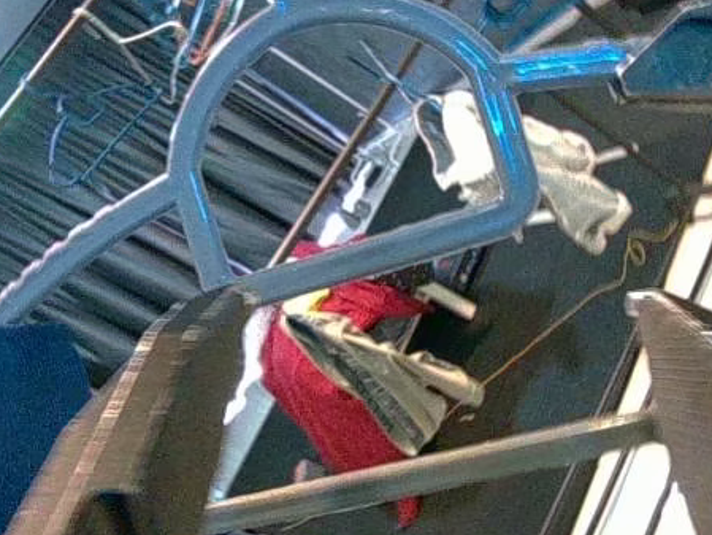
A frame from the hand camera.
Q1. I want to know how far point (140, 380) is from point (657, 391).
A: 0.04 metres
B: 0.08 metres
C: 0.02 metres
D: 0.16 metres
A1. B

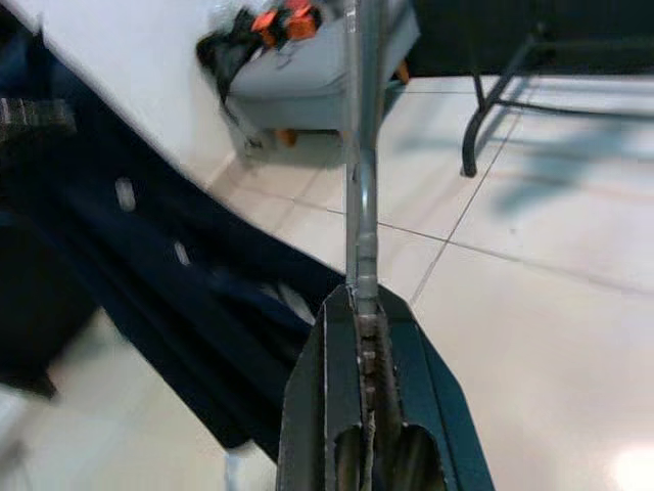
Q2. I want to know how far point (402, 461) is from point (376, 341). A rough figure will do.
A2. 0.02 metres

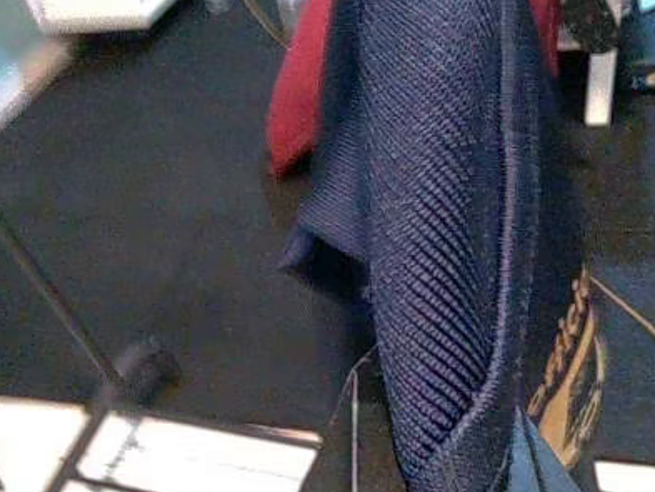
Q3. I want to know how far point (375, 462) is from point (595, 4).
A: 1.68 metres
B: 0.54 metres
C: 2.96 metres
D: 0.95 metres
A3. D

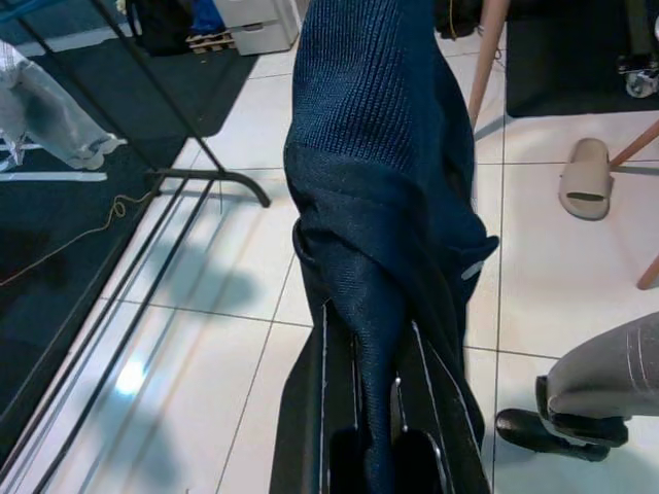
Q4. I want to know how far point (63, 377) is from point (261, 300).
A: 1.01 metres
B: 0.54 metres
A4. B

